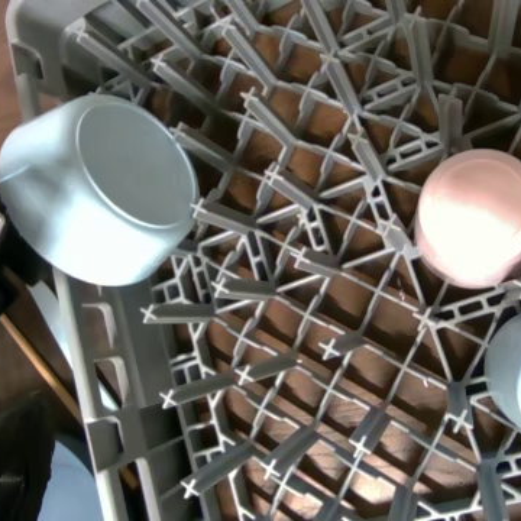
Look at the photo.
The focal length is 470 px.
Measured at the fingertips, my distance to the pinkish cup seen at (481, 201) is 6.5 in.
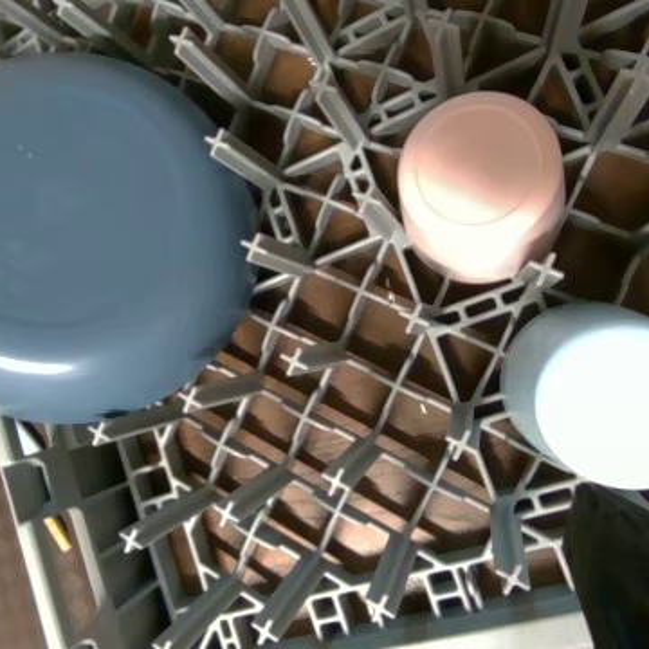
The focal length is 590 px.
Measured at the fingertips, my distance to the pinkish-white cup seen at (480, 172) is 6.4 in.
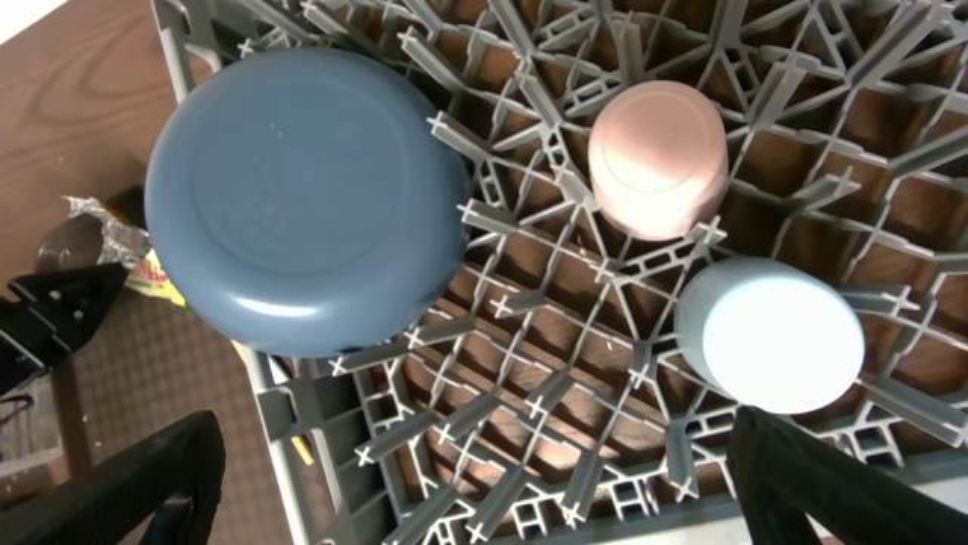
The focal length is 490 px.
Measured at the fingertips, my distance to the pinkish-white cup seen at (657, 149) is 6.4 in.
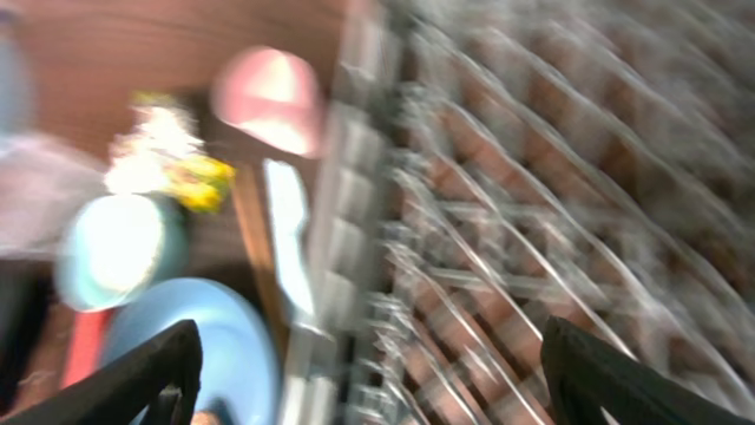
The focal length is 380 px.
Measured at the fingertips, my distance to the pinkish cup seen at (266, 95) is 11.7 in.
